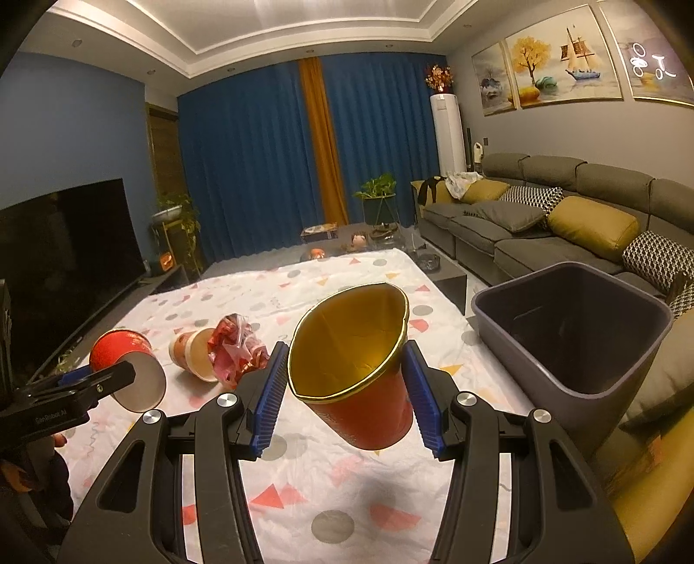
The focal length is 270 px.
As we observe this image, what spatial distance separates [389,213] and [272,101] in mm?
2529

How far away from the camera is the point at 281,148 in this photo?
113.99 inches

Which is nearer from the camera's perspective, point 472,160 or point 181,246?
point 181,246

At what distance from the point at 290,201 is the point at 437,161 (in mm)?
1979

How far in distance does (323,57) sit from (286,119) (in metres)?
0.997

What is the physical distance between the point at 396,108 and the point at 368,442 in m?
3.603

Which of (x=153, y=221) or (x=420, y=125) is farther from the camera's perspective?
(x=420, y=125)

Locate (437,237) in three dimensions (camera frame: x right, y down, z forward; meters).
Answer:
(0.860, -0.430, 2.381)

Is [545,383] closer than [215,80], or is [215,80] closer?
[545,383]

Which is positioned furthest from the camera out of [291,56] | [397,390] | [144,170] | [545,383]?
[291,56]

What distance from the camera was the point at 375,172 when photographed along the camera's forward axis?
3.125 metres

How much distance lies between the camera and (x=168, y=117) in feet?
7.676

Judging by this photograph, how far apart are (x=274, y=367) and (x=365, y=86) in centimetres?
360.3

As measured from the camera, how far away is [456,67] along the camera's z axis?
2395 millimetres

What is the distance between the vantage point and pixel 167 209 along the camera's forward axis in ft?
6.495

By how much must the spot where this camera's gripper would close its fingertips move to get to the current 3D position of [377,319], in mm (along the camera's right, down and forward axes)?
(17, -17, 19)

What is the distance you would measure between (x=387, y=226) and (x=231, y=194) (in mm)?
2699

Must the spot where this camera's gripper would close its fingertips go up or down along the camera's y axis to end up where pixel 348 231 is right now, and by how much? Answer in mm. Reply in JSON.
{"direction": "up", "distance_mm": 414}

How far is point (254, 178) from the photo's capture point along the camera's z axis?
2.988 m

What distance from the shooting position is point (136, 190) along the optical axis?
5.936 ft

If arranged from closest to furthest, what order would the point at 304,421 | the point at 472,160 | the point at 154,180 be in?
the point at 304,421
the point at 154,180
the point at 472,160

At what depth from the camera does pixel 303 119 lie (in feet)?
9.153

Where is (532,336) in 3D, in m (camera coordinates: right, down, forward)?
(0.302, 0.085, 0.350)

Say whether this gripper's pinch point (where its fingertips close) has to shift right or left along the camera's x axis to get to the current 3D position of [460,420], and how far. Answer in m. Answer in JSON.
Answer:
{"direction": "right", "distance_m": 0.032}

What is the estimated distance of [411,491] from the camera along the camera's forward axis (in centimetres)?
15.9

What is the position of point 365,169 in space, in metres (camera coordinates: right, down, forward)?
(0.249, -1.410, 3.105)

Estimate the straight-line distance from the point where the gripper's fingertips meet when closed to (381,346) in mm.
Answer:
29
